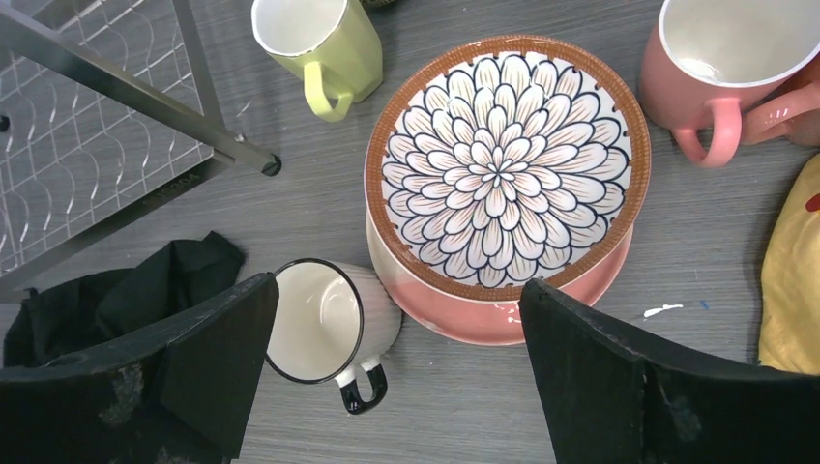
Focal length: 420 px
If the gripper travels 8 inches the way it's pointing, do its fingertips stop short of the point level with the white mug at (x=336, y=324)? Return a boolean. False
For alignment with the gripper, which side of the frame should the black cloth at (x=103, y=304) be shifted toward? Right
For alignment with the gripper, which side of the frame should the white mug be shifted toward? Right
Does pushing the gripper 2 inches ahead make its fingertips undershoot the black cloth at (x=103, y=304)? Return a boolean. True
